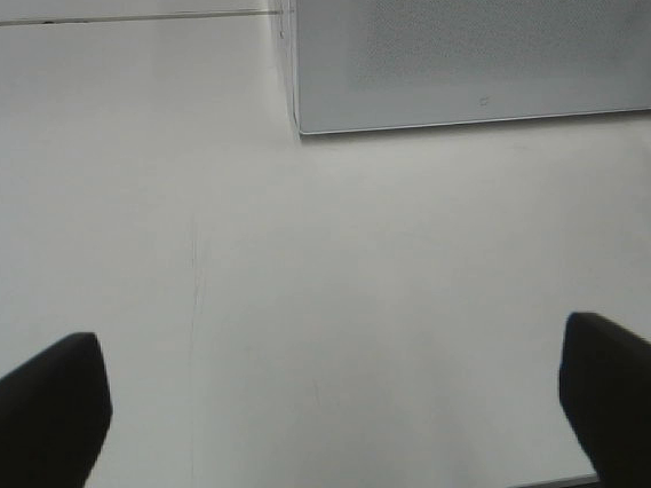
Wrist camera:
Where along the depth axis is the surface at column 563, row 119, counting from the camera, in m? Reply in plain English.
The distance from the camera to the surface at column 563, row 119 comes out to 0.572 m.
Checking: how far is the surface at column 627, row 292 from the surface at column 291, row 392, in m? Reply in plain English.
Taking depth into account, the surface at column 627, row 292 and the surface at column 291, row 392 are 0.272 m apart.
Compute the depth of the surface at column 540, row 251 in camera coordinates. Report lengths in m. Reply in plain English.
From the lens, the surface at column 540, row 251 is about 0.465 m away.
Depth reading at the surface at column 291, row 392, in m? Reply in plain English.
The camera is separated from the surface at column 291, row 392 by 0.387 m.
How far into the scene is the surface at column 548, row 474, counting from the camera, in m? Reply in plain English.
The range from the camera to the surface at column 548, row 474 is 0.357 m.
